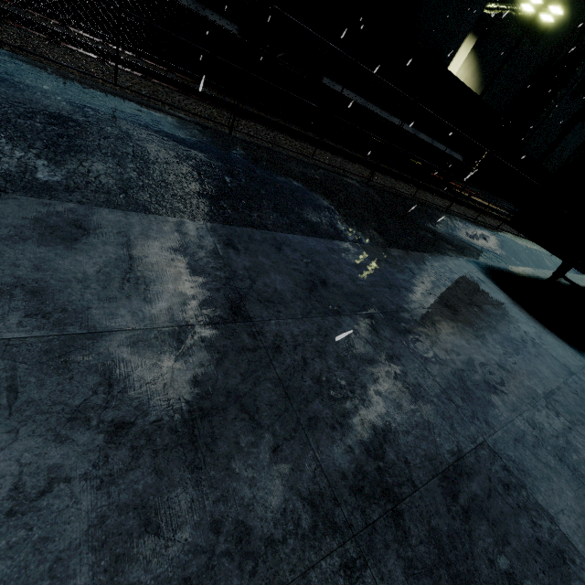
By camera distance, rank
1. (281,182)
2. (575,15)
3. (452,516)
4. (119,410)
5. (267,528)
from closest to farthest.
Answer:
1. (267,528)
2. (119,410)
3. (452,516)
4. (281,182)
5. (575,15)

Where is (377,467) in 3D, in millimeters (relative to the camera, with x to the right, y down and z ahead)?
(450, 932, 1557)

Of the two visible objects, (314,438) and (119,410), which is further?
(314,438)

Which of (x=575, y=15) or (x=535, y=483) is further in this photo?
(x=575, y=15)

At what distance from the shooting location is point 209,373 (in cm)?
156

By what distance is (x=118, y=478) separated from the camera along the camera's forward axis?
108 cm

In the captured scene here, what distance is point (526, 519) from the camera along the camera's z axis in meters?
1.71

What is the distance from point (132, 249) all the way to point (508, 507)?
2.87m

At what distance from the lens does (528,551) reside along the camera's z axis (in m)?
1.55

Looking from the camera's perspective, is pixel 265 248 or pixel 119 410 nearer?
pixel 119 410

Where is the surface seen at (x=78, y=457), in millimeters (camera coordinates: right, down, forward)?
(-791, 609, 1079)

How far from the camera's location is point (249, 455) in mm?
1334

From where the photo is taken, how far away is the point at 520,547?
1555 millimetres

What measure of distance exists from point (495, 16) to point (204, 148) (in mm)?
26792

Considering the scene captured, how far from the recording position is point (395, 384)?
2121 millimetres

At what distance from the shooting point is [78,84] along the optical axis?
15.1 ft

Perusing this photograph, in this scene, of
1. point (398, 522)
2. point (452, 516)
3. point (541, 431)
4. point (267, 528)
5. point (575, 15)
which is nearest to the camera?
point (267, 528)

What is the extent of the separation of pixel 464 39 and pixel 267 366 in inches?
1081

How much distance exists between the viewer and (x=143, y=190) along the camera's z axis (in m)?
3.53

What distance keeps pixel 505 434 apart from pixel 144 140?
5.16 meters

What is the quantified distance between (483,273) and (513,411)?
385 centimetres

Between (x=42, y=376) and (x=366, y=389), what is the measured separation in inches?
68.5

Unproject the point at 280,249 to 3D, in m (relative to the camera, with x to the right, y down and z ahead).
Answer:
(-0.12, -0.44, 2.95)
